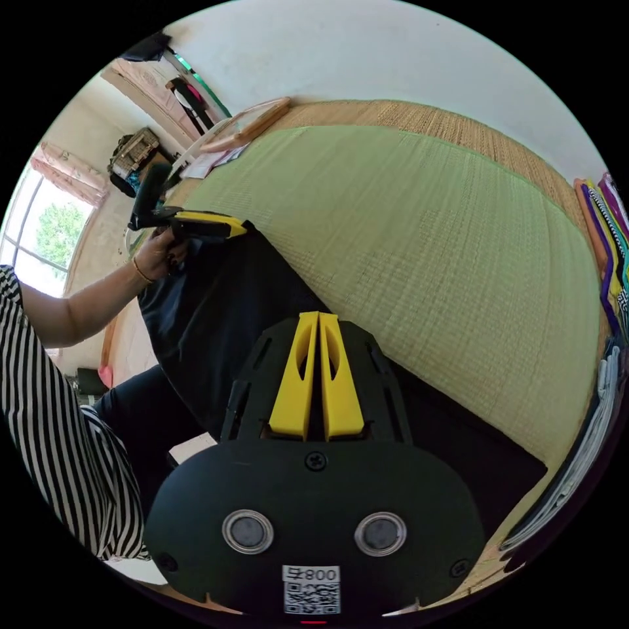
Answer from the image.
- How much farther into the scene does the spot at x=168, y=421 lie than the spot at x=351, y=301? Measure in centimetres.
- ~5.1 centimeters
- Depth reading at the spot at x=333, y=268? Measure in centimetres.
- ~28.0 centimeters
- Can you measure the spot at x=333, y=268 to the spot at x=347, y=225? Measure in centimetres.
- ~8.6 centimeters
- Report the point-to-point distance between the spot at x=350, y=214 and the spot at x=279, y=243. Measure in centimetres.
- ~14.2 centimeters
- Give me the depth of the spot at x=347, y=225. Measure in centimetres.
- ~28.9 centimeters
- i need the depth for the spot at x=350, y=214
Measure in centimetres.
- ~29.1 centimeters
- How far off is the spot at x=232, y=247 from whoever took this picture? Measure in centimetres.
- ~31.9 centimeters
